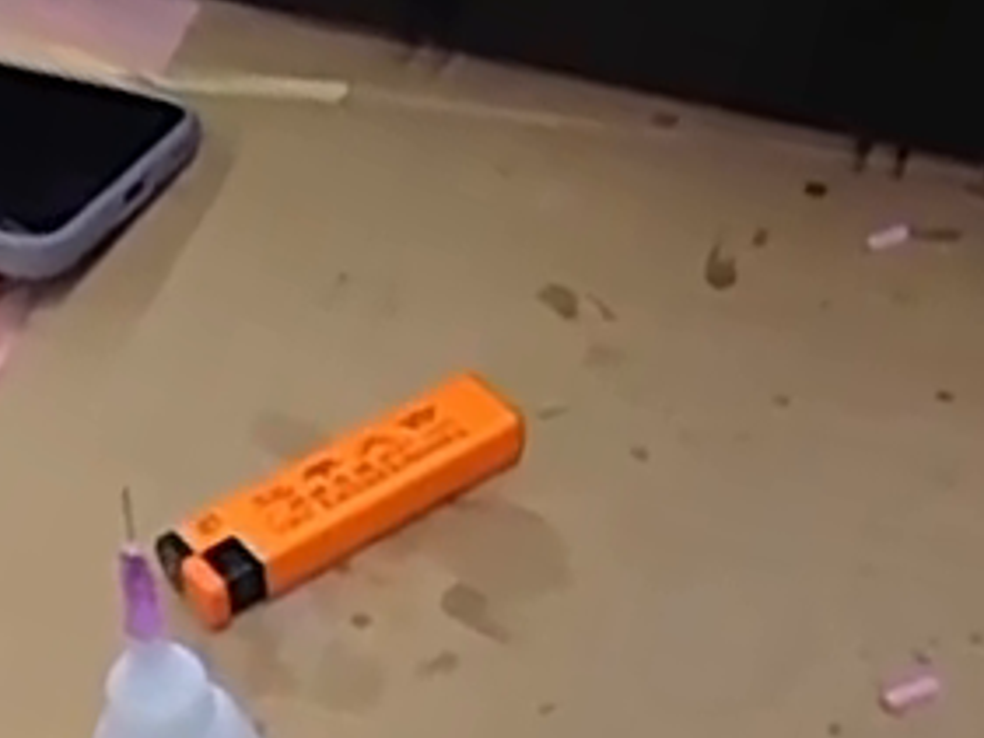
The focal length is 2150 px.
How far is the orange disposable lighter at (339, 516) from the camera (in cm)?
45.1
